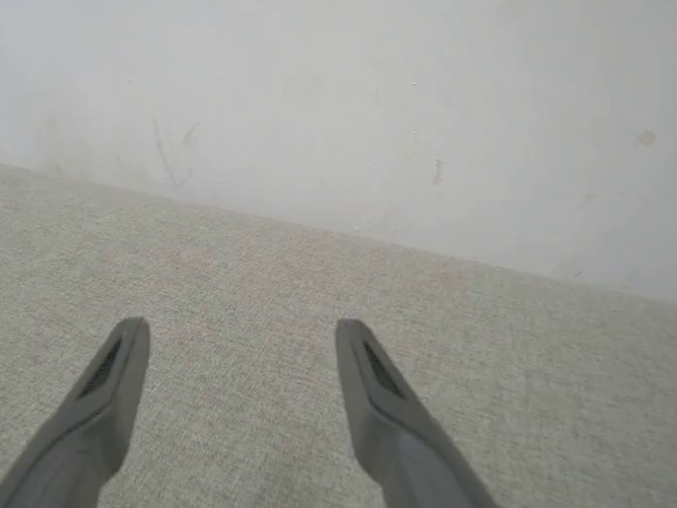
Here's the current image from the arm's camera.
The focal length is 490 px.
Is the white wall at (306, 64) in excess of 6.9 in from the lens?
Yes

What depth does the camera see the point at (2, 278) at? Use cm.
21.0 cm

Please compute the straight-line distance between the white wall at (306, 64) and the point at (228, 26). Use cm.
7.2 cm

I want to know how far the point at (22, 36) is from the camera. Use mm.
441 mm

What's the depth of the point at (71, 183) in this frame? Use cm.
34.3 cm

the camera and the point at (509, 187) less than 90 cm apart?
Yes

